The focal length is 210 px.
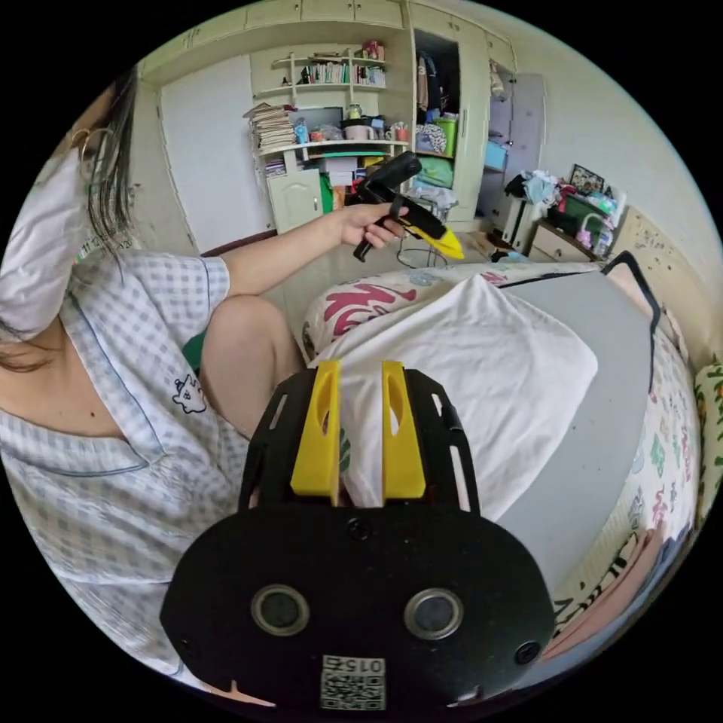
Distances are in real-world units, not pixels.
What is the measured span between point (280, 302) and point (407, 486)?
139.9cm

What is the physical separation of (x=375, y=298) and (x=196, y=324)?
0.297 metres

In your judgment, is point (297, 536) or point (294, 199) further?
point (294, 199)

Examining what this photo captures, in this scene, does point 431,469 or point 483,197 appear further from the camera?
point 483,197

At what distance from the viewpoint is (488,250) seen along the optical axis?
1.541 metres

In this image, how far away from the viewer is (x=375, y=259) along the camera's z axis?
1.536 metres

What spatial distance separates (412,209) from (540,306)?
0.349 m

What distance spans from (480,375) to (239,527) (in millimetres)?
245

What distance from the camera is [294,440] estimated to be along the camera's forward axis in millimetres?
74

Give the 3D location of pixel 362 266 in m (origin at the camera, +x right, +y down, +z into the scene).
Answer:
(0.002, -0.759, 1.469)

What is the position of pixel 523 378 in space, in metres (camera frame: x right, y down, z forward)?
(0.187, 0.010, 0.204)

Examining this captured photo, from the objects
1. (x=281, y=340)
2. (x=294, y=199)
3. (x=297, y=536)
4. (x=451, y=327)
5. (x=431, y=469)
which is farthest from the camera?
(x=294, y=199)

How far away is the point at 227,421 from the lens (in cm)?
33.6

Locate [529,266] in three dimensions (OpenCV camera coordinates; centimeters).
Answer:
(56.4, -34.7, 53.8)

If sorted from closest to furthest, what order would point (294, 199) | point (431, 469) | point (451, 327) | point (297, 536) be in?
point (297, 536) < point (431, 469) < point (451, 327) < point (294, 199)

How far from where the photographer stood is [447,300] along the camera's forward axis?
0.983 feet

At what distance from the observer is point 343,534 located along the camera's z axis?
1.72 inches

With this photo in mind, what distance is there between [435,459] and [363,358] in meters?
0.219

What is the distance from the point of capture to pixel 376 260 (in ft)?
4.985

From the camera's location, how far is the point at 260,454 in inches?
2.75

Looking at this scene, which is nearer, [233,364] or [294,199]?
[233,364]

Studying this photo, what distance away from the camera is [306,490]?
0.059 meters

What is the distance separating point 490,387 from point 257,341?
1.128ft
